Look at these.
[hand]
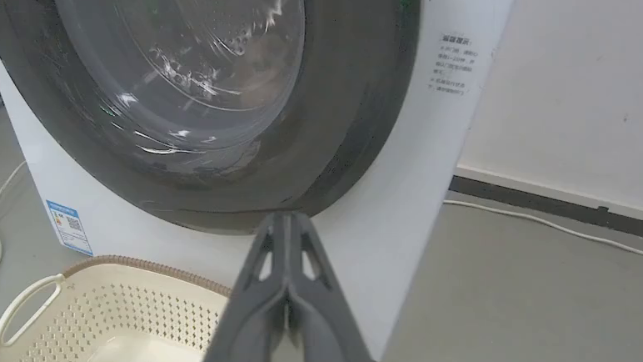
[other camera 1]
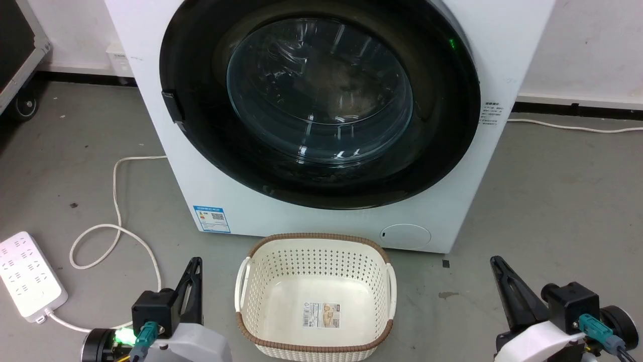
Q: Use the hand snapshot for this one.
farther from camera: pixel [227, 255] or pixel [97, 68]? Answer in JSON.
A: {"estimate": "pixel [227, 255]"}
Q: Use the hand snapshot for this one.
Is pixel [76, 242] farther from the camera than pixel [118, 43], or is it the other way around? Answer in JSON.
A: {"estimate": "pixel [76, 242]"}
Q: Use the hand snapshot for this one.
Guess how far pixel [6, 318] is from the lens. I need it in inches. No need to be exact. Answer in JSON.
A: {"estimate_in": 17}
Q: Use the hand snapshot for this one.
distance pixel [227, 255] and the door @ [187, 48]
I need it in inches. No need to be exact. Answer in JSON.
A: {"estimate_in": 11}
